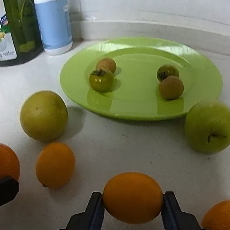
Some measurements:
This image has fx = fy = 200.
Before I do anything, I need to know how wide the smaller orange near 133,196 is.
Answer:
1.4 inches
